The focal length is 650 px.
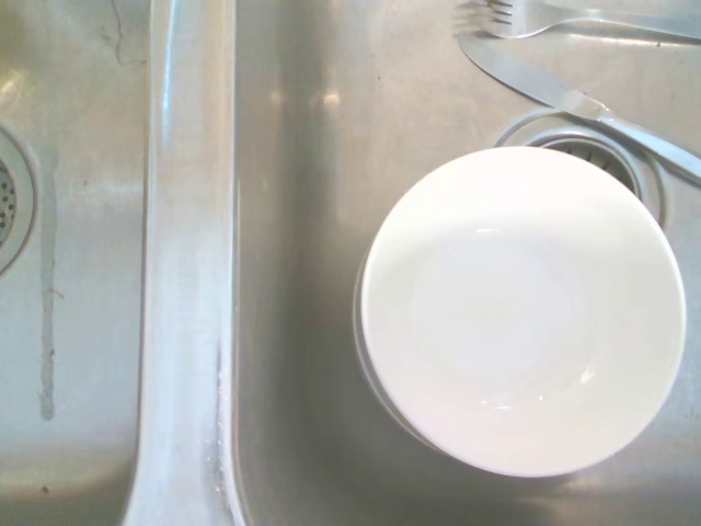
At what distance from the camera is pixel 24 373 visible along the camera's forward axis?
37.9 cm

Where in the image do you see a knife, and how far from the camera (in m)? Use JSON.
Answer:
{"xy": [570, 101], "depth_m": 0.401}

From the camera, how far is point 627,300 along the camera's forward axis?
30.1 centimetres

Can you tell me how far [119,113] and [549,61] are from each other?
0.854ft

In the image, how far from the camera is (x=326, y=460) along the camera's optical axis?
0.37m

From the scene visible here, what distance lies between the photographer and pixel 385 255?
0.960 feet

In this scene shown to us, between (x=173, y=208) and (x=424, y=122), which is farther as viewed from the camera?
(x=424, y=122)

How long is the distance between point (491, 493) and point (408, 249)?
0.17 metres

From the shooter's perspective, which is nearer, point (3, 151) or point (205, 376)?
point (205, 376)

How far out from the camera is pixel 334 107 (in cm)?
39.6

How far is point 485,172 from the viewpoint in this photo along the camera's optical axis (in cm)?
29.5

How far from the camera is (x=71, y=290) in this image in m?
0.38

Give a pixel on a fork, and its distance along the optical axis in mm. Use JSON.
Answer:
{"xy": [582, 16], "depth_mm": 405}

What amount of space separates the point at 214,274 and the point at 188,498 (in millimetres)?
73

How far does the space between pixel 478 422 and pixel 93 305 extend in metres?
0.23

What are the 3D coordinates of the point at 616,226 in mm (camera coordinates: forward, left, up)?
(299, -116, 18)

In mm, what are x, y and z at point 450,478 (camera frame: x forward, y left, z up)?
(382, -53, -123)

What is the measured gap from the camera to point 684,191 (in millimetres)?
400
